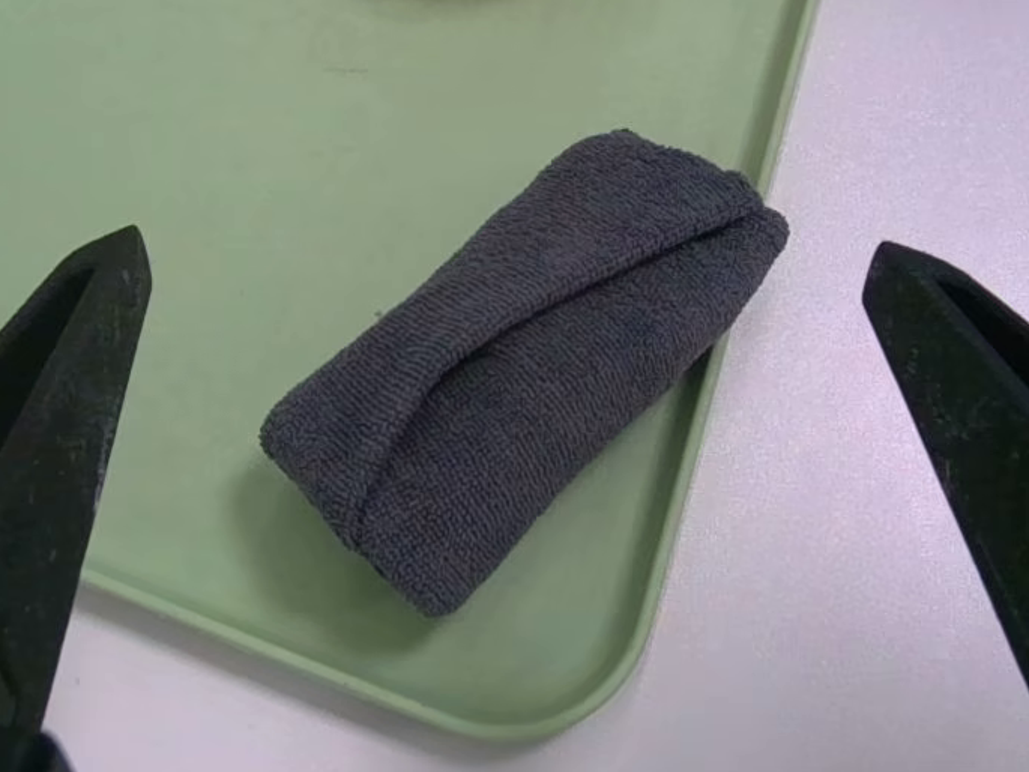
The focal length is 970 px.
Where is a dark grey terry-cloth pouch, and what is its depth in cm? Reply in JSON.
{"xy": [436, 433], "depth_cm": 19.2}
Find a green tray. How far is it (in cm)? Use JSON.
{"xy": [223, 42], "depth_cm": 29.5}
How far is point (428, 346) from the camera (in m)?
0.19
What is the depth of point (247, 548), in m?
0.23
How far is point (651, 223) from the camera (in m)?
0.21
